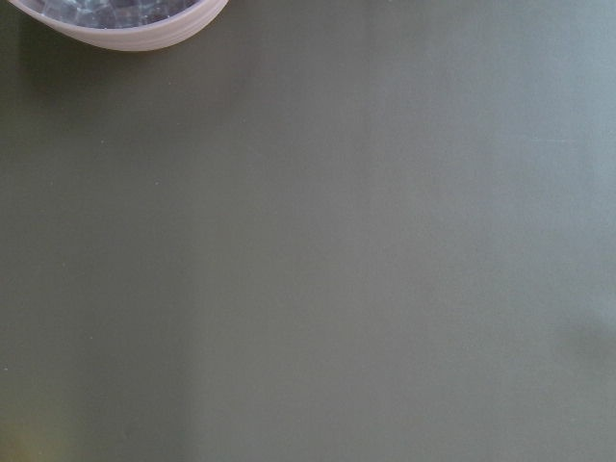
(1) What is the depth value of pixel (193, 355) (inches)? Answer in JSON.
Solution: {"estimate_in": 15}
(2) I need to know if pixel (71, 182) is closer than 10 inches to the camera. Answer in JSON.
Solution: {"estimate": false}
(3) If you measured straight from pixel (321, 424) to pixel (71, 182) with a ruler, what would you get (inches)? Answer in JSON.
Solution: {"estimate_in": 12}
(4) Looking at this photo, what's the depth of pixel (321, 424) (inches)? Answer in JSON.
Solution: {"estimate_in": 15}
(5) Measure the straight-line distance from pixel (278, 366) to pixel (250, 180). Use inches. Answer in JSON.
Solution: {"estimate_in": 6}
